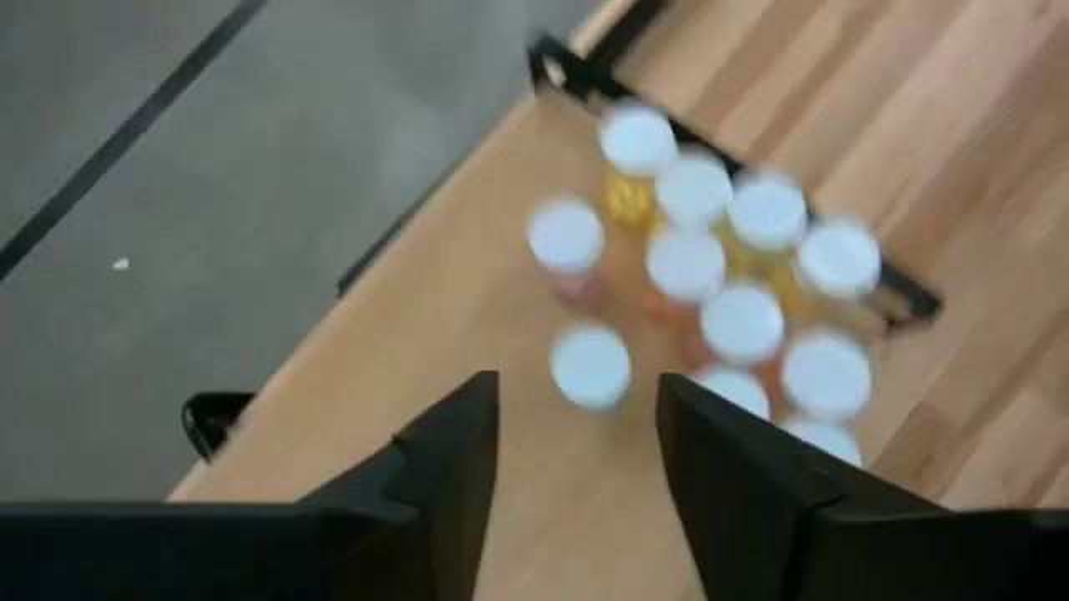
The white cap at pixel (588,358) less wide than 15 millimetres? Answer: no
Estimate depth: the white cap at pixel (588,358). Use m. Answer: about 0.179 metres
